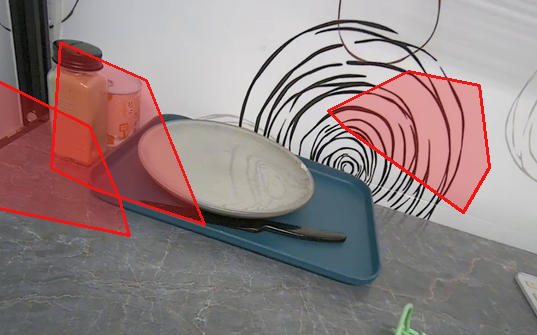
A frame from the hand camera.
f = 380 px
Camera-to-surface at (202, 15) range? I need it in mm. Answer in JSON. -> {"value_mm": 510}
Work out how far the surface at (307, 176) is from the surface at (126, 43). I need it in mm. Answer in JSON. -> {"value_mm": 294}
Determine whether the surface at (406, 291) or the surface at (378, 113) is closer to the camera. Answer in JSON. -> {"value": "surface at (406, 291)"}
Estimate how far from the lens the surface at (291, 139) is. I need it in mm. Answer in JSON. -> {"value_mm": 548}
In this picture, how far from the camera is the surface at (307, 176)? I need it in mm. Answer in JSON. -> {"value_mm": 467}
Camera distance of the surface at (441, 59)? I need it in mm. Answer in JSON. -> {"value_mm": 495}
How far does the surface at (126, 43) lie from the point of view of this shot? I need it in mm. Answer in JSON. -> {"value_mm": 532}
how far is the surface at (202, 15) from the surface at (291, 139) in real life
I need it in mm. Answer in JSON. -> {"value_mm": 186}
